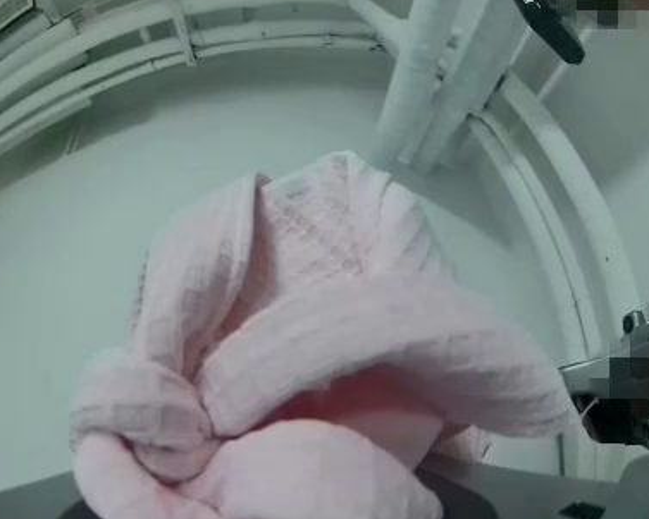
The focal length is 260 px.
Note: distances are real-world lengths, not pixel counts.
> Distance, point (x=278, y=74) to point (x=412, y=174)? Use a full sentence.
The Euclidean distance from point (x=278, y=74) to point (x=412, y=174) measures 102 cm.
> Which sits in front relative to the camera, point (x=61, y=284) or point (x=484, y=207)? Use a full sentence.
When point (x=61, y=284) and point (x=484, y=207) are compared by distance to the camera, the closer is point (x=61, y=284).
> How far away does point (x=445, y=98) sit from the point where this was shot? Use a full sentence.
In camera coordinates, point (x=445, y=98) has a depth of 91 cm.
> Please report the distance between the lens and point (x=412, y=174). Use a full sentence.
The camera is separated from point (x=412, y=174) by 121 cm.
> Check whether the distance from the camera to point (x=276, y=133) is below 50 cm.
no
